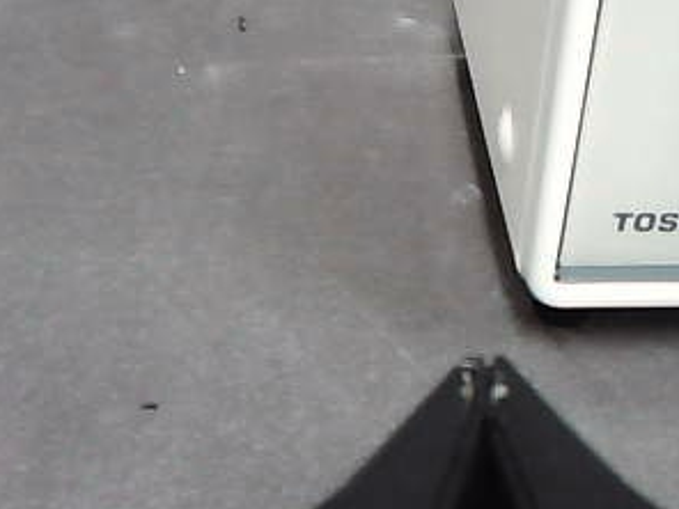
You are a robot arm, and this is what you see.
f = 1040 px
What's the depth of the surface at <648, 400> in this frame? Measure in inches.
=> around 11.4 inches
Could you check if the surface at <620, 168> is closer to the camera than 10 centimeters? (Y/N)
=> N
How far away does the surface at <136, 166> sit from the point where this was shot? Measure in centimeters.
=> around 38.1 centimeters
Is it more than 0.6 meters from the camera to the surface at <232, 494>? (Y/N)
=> N
